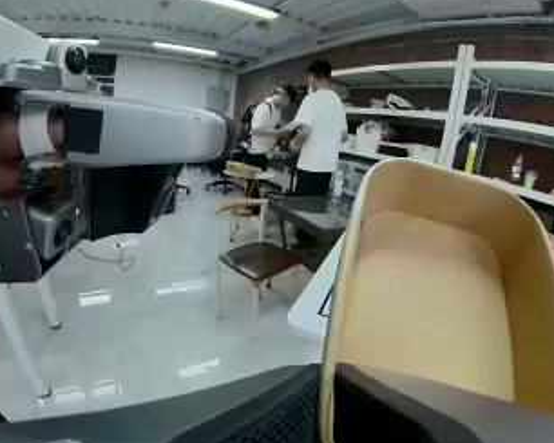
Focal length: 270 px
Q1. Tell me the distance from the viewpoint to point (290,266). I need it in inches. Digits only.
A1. 61.8

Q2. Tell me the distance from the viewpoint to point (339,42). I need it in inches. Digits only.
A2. 149.1

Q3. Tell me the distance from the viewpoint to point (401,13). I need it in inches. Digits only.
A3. 116.1

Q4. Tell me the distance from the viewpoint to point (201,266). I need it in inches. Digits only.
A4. 95.2

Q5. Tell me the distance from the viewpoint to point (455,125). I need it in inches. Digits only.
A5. 71.0

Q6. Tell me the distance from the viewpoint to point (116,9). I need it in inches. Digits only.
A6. 152.6

